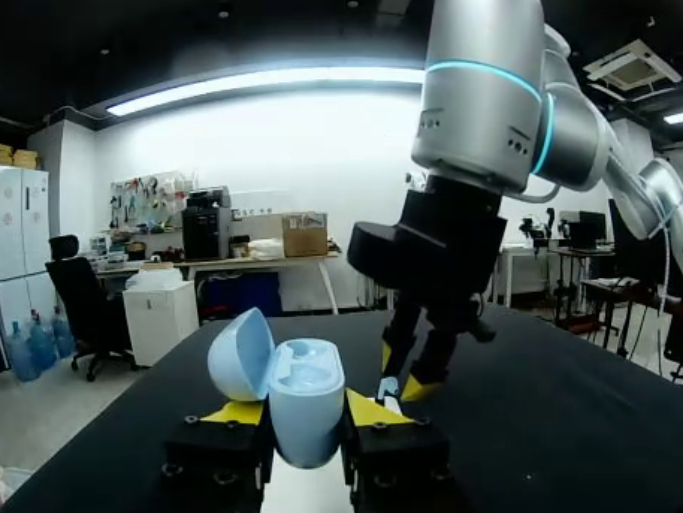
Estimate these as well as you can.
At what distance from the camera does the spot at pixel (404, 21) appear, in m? Roughly 2.502 m
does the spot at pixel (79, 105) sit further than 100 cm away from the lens Yes
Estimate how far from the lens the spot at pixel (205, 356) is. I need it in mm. Roughly 447 mm
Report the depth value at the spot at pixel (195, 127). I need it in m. Roughly 2.987 m
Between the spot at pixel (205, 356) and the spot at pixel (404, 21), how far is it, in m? Roughly 3.384 m
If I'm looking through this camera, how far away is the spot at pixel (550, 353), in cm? Roughly 38.4 cm
